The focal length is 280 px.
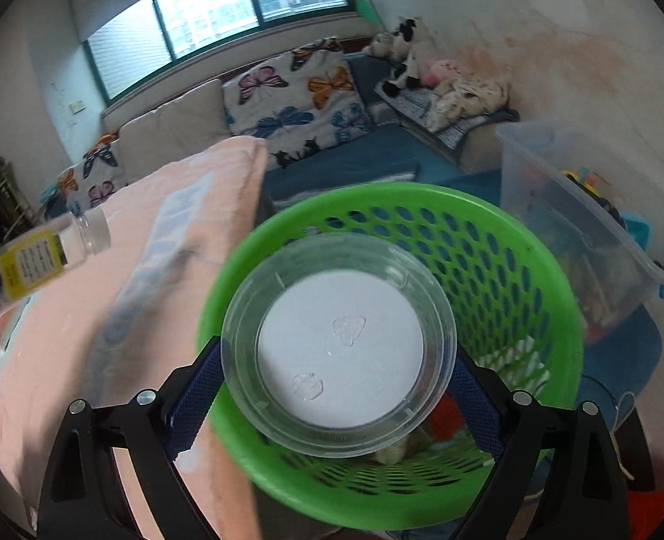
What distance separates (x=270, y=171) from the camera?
105.2 centimetres

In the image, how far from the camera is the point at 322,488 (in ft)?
0.359

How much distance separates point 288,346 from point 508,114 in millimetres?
928

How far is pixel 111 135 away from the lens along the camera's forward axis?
3.584ft

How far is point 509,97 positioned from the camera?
24.86 inches

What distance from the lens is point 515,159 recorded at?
1.340 ft

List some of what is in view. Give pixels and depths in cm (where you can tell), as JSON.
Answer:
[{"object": "green basket", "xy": [551, 261], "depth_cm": 16.3}, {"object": "clear cup", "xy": [340, 355]}]

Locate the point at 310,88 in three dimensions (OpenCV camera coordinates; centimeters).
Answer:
(-8.8, -73.8, 95.6)

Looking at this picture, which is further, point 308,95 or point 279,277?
point 308,95

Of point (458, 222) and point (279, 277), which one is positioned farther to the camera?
point (458, 222)

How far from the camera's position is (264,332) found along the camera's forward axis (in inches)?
4.46

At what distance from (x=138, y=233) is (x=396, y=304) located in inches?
15.57

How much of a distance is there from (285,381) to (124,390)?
0.179 meters

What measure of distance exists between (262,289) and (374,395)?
66mm

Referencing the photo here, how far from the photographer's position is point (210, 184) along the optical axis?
1.232 ft

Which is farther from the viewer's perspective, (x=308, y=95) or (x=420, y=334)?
(x=308, y=95)

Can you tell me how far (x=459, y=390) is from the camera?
3.52 inches

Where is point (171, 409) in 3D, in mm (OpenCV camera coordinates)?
(-49, 43, 66)
